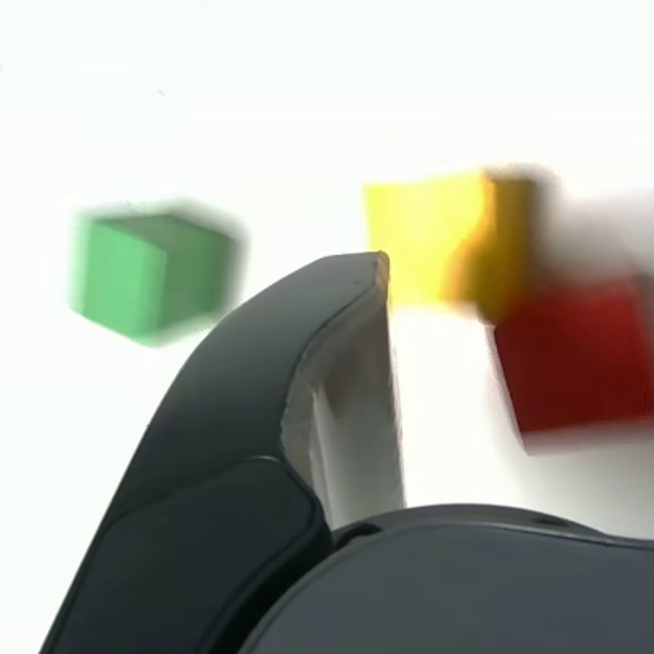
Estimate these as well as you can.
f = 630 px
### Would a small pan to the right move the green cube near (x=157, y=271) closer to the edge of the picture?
Yes

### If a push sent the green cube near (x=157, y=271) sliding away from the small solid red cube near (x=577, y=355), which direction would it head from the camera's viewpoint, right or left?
Left

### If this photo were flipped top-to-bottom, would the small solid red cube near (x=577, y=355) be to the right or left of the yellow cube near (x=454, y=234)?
Right

